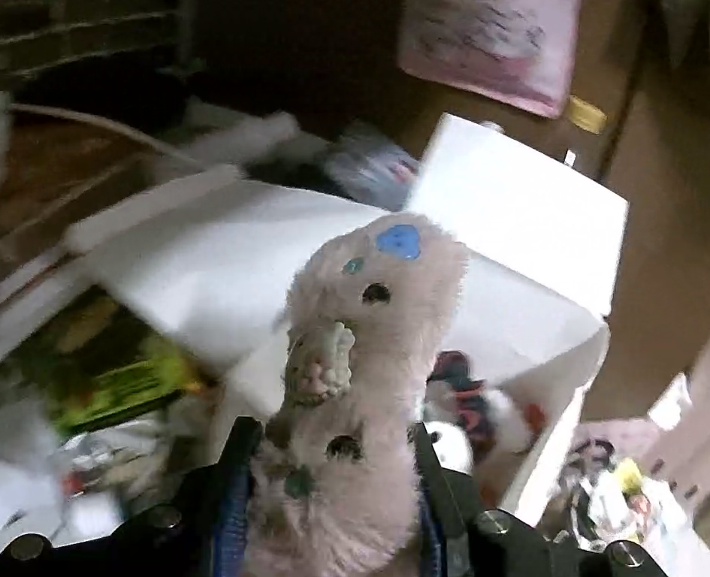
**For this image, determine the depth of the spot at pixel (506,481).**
roughly 27.4cm

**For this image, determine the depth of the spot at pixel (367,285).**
roughly 11.8cm

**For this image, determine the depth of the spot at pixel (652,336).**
roughly 62.4cm

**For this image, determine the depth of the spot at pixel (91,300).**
roughly 34.4cm

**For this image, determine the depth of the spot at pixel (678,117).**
roughly 39.3cm

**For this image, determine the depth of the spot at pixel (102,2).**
roughly 48.8cm

